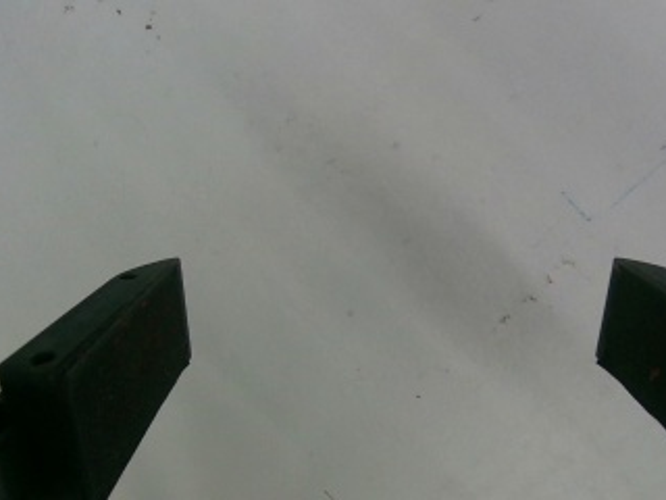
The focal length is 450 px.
### Give me the depth of the spot at pixel (450,319).
16.7 centimeters.

### Find the distance between the spot at pixel (19,115) and the camera.
19.0 centimeters.

### What distance is the spot at pixel (182,401) from the camera at?
19.6 centimeters.

### Which one is more in the foreground, the spot at pixel (446,292) or the spot at pixel (53,228)?
The spot at pixel (446,292).

